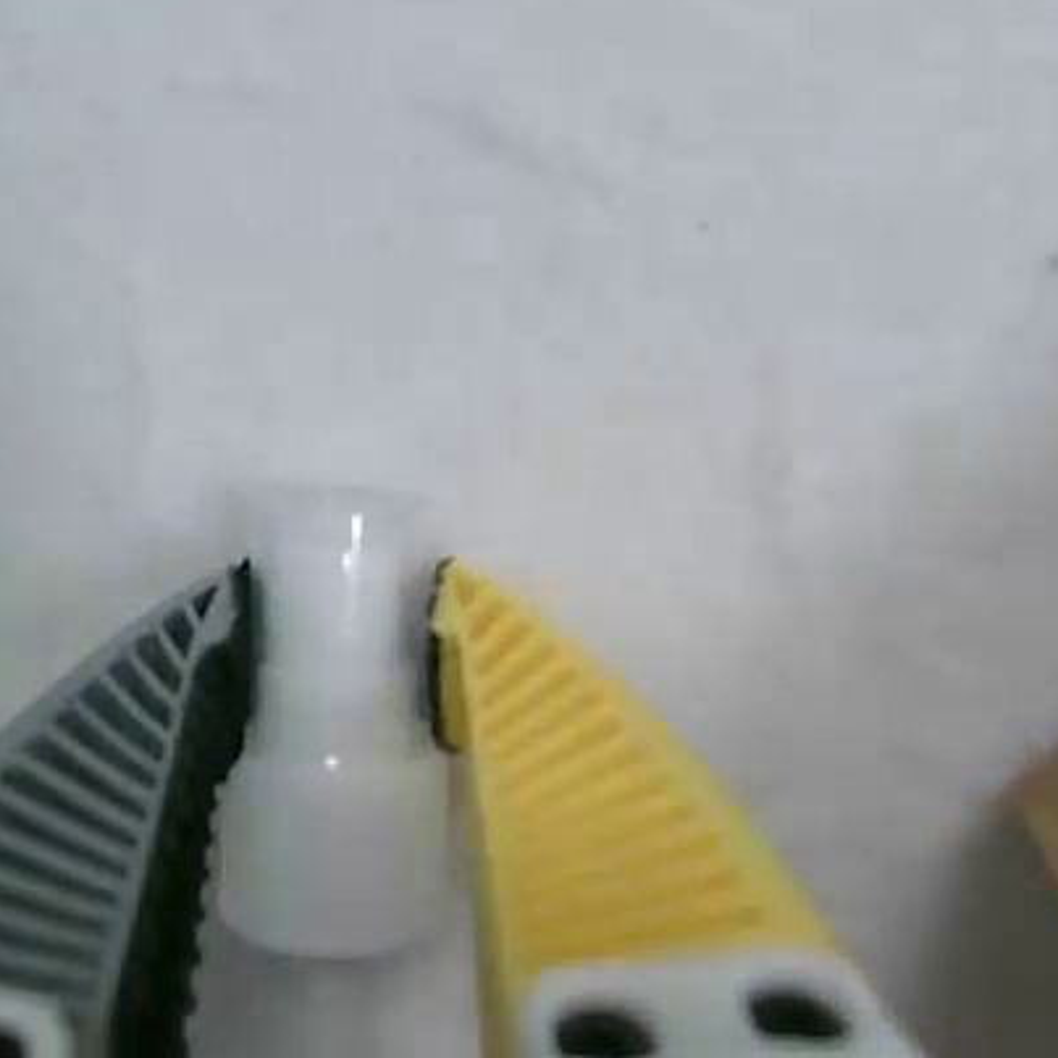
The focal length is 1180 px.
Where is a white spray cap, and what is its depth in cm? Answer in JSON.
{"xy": [326, 783], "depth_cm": 11.7}
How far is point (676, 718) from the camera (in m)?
0.126
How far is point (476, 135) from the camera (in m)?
0.130
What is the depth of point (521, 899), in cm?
9.1
